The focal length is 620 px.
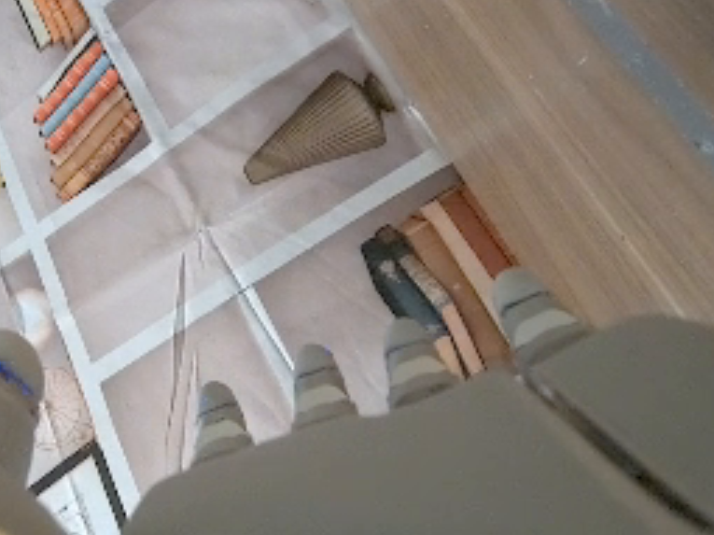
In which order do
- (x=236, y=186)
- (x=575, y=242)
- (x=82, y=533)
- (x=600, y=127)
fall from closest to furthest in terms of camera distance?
(x=600, y=127), (x=575, y=242), (x=82, y=533), (x=236, y=186)

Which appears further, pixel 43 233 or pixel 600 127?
pixel 43 233

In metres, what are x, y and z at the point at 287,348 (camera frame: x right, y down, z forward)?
(-0.058, 0.059, 0.500)

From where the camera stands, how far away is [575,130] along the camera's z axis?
33.4 centimetres

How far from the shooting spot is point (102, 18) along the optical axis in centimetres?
61.5

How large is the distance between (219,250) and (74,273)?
14.4cm

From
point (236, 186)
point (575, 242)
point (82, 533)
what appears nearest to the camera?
point (575, 242)

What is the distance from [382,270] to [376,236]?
0.087 feet

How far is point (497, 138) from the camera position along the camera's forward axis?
1.408ft

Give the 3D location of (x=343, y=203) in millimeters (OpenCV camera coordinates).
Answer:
(-16, -49, 532)

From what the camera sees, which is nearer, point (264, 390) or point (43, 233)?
point (264, 390)

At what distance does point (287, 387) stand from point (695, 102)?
323 millimetres

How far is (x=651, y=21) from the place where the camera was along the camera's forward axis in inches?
9.76

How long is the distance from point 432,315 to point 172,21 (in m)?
0.366

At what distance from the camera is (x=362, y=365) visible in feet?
1.621

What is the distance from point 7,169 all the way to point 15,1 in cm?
20.2

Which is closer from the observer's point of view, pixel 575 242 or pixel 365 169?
pixel 575 242

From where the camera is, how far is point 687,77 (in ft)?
0.810

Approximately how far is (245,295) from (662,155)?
1.033 ft

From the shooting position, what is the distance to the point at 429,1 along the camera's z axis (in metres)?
0.408

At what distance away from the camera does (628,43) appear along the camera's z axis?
26.4 centimetres

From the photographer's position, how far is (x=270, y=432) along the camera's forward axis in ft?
1.582

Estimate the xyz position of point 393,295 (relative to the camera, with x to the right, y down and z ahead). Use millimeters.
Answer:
(22, 20, 508)
